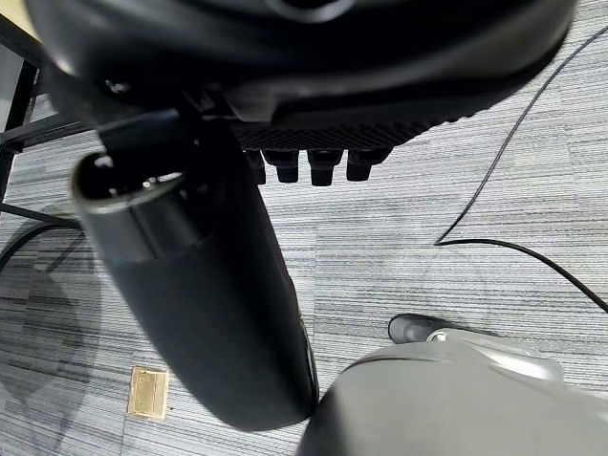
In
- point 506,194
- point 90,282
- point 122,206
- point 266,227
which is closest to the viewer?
point 122,206

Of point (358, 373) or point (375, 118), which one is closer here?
point (375, 118)

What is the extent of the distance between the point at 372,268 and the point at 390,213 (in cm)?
12.6

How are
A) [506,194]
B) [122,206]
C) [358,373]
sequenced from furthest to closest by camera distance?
[506,194], [358,373], [122,206]

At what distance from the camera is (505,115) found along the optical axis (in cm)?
61.2

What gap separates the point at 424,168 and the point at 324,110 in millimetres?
634

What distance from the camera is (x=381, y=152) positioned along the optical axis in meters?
0.102

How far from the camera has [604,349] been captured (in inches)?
18.83

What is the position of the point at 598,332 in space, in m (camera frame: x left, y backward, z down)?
(-0.508, -0.486, 0.180)

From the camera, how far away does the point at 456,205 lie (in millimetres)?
595

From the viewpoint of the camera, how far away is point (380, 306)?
1.948ft

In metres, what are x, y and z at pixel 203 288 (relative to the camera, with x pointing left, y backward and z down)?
(0.022, -0.063, 0.013)

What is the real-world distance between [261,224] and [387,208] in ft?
1.963

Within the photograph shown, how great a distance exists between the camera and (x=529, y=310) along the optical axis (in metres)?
0.523

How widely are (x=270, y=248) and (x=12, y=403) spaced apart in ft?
4.374

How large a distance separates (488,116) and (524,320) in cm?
41.7

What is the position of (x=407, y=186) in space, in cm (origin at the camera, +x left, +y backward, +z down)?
(-22.6, -63.4, -9.0)

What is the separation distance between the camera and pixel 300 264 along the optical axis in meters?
0.671

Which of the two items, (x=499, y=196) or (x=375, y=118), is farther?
(x=499, y=196)

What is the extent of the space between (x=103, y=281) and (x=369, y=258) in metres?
0.792

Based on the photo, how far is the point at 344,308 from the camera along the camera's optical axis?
0.615 m

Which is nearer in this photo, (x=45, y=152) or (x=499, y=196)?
(x=499, y=196)

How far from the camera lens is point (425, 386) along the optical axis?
0.122 meters
